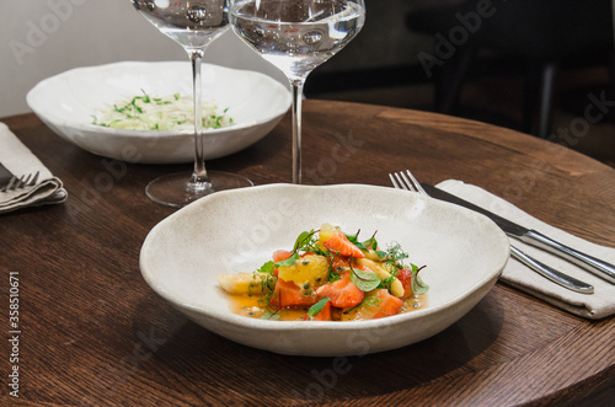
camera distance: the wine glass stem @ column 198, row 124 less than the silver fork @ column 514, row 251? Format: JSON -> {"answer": false}
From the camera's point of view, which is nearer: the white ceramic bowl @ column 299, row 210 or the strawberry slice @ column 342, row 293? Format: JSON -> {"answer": "strawberry slice"}
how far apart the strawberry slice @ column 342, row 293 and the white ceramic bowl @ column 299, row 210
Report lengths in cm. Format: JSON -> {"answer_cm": 15}
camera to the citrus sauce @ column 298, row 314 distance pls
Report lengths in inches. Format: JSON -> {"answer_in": 28}
